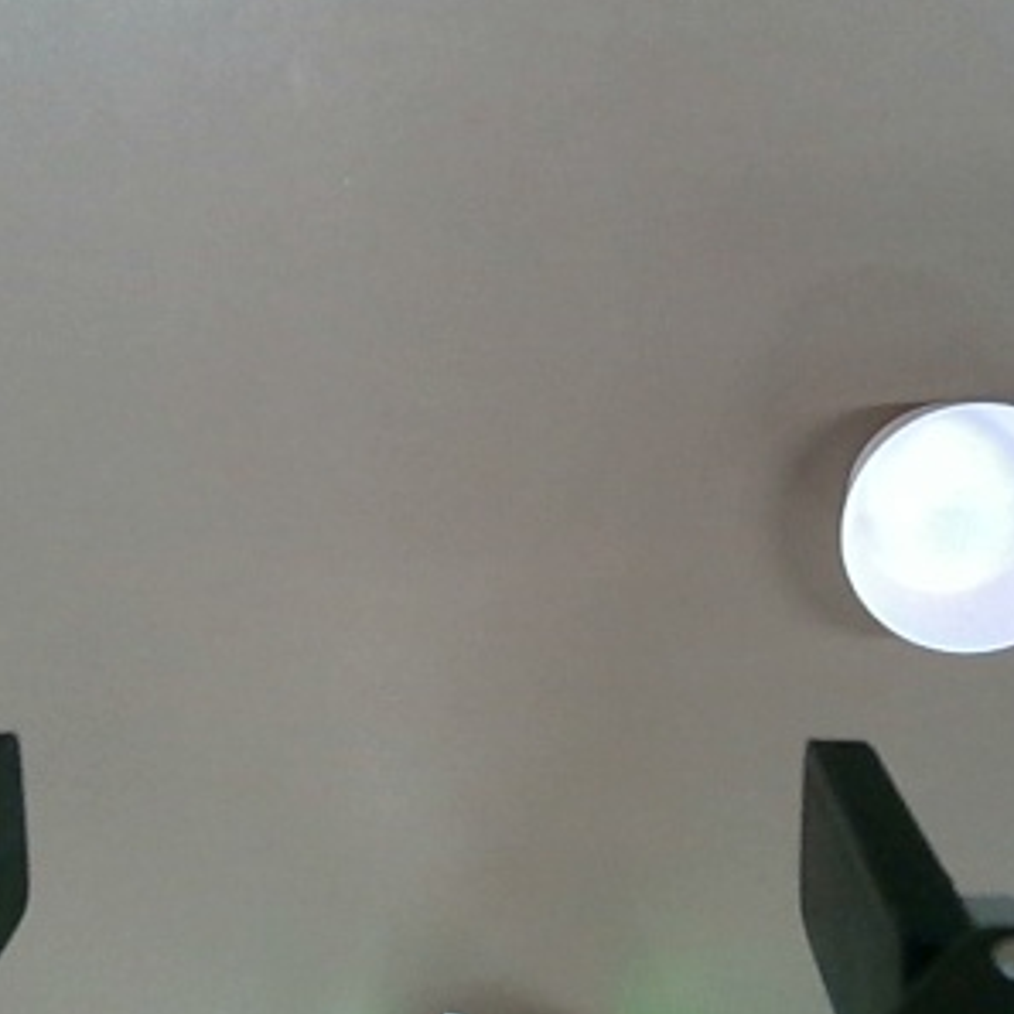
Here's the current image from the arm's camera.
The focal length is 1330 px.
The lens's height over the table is 61.8cm.
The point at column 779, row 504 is 0.0cm above the table.
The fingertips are 47.0cm off the table.
